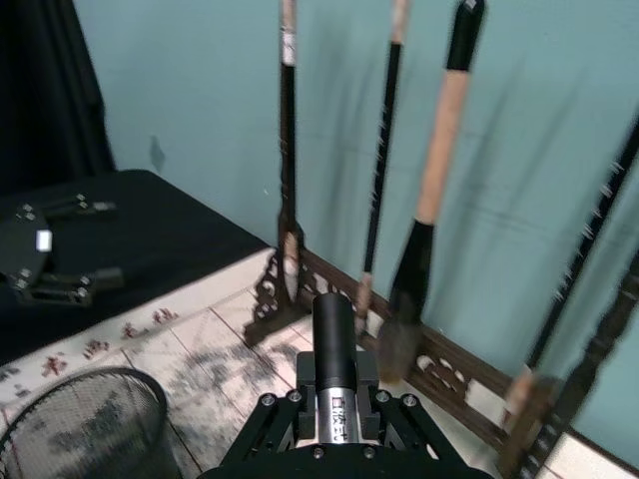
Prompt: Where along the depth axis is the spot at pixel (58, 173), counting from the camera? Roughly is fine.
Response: The camera is separated from the spot at pixel (58, 173) by 0.90 m.

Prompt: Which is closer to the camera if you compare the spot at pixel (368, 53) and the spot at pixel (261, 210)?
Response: The spot at pixel (368, 53) and the spot at pixel (261, 210) differ in depth, and the closer of them is the spot at pixel (368, 53).

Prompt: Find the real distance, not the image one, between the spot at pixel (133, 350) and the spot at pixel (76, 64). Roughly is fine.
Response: A string stretched from the spot at pixel (133, 350) to the spot at pixel (76, 64) would measure 0.68 m.

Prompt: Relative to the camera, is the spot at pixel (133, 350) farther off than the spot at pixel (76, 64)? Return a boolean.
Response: false

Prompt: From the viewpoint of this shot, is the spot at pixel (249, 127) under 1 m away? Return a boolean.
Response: true

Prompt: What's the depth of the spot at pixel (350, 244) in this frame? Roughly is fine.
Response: The spot at pixel (350, 244) appears at a camera distance of 0.46 m.

